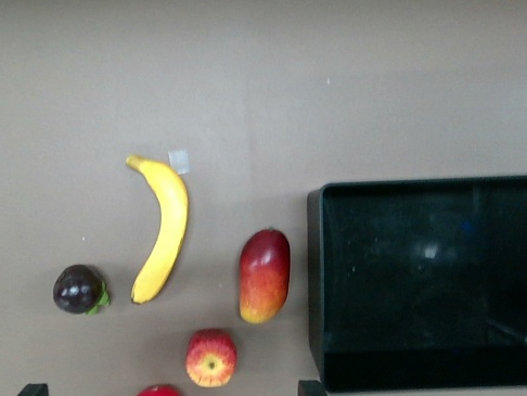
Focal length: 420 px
With the apple as the reference, the tray at (416,371) lies to the right in the picture.
The horizontal direction the banana must move in the image to reach the tray at (416,371) is right.
Along the image's vertical axis, the apple is displaced from the banana in this direction: down.
Sliding the tray at (416,371) over to the banana would move it in the image in this vertical direction: up.
